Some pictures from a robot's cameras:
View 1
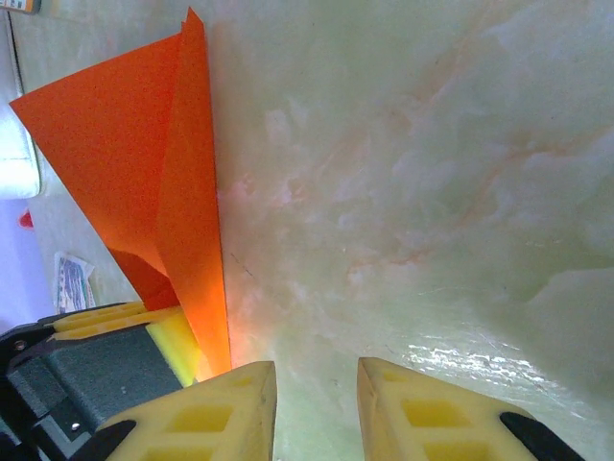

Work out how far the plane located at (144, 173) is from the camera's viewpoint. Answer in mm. 191
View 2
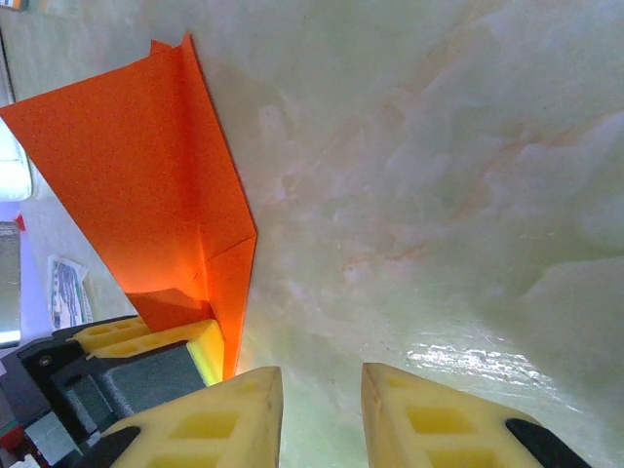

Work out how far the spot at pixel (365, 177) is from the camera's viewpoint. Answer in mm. 121
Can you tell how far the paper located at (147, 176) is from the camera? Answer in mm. 174
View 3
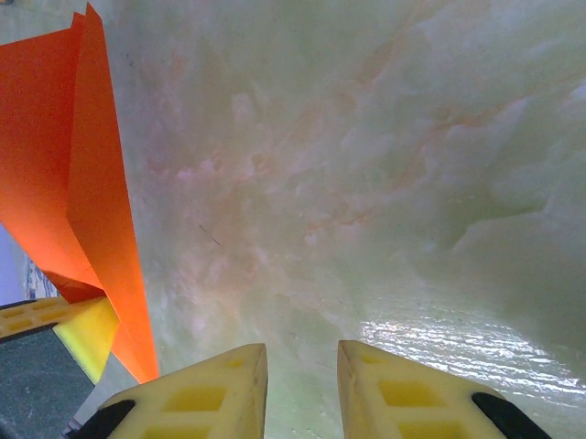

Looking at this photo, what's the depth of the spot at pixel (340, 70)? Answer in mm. 123
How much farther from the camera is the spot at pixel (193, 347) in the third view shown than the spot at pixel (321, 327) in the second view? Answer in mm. 75
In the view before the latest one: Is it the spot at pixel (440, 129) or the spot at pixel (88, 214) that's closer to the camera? spot at pixel (440, 129)
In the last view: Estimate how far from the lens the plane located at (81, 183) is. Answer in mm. 154
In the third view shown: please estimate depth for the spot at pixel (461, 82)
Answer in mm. 99
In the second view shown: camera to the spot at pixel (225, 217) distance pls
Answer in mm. 176
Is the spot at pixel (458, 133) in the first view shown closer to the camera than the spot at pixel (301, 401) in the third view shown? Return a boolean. True
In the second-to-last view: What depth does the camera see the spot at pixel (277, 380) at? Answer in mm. 87
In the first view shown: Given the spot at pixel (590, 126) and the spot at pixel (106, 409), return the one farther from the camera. spot at pixel (106, 409)
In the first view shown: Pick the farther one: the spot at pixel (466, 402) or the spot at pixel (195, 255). spot at pixel (195, 255)
